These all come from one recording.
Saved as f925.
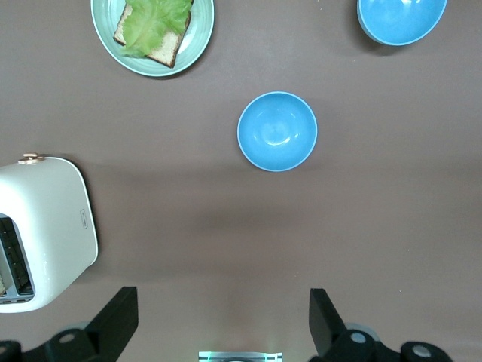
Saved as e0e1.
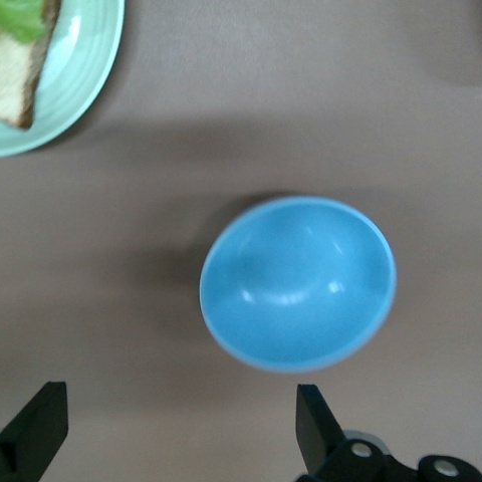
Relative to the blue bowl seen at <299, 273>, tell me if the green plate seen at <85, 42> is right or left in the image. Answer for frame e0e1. left
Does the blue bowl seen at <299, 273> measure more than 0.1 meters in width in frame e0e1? yes
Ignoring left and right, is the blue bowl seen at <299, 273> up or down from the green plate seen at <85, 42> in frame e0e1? down
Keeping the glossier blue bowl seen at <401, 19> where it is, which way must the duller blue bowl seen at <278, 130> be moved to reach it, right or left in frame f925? right
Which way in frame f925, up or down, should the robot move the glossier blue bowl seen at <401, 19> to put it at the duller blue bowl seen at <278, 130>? down
